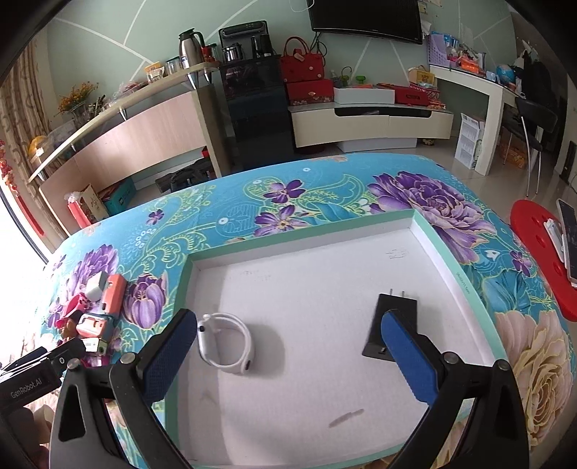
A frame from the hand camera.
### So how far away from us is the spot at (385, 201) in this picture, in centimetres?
30.7 cm.

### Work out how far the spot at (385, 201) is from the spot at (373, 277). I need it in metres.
0.145 m.

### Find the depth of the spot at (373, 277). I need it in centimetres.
22.3 cm.

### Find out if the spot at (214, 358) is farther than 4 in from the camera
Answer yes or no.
Yes.

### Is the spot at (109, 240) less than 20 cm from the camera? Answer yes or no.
No.

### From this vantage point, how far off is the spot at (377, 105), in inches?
44.3 in.

